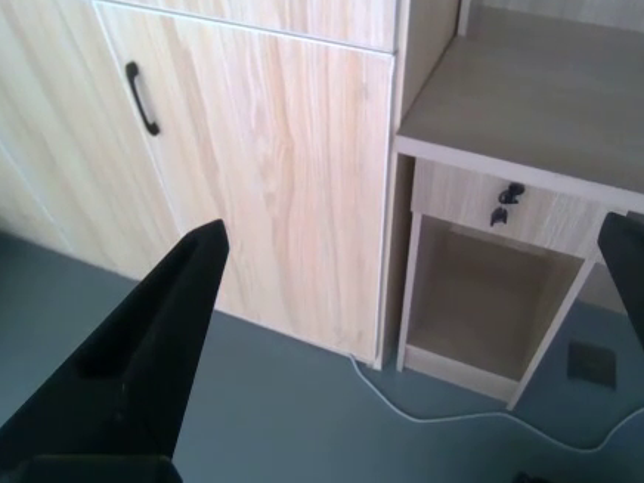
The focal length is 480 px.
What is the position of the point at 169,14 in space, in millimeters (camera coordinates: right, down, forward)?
(-186, -279, 617)

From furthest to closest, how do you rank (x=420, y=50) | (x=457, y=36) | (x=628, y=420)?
1. (x=628, y=420)
2. (x=457, y=36)
3. (x=420, y=50)

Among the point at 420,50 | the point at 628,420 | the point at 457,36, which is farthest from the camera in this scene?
the point at 628,420

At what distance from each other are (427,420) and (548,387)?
0.277m

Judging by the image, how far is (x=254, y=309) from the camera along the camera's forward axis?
1.038 meters

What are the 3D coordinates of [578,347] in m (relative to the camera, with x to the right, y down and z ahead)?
(0.583, 0.243, 1.043)

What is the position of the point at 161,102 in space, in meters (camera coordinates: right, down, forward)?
(-0.230, -0.200, 0.726)

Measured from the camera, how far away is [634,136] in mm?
586

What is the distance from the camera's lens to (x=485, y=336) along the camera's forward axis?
3.202 feet

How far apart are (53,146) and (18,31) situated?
0.222m

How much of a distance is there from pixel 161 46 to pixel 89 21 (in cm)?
10.9

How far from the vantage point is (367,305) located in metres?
0.870

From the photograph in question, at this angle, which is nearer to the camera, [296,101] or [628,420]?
[296,101]

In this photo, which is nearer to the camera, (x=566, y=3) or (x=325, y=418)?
(x=566, y=3)

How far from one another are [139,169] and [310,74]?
0.405 metres

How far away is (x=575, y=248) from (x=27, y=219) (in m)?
1.148

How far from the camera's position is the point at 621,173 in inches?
21.40

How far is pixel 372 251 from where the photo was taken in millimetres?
768

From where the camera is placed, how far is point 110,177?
91.2 cm

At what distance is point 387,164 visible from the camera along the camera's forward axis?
0.640 m

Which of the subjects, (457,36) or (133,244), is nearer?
(457,36)

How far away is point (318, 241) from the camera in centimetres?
80.0

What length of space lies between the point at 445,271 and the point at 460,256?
0.184 ft
